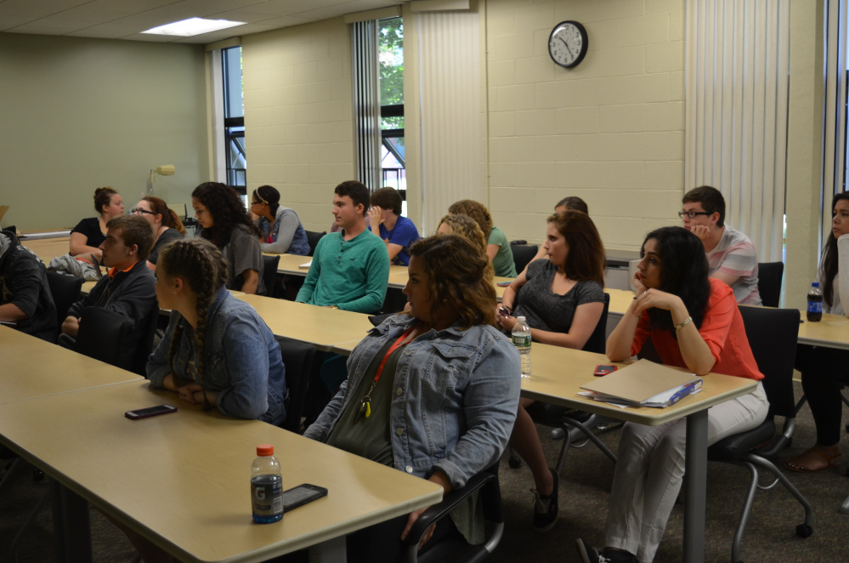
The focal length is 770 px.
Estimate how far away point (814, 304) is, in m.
3.52
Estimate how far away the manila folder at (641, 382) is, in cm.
233.4
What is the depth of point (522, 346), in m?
2.65
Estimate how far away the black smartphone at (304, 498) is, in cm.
162.9
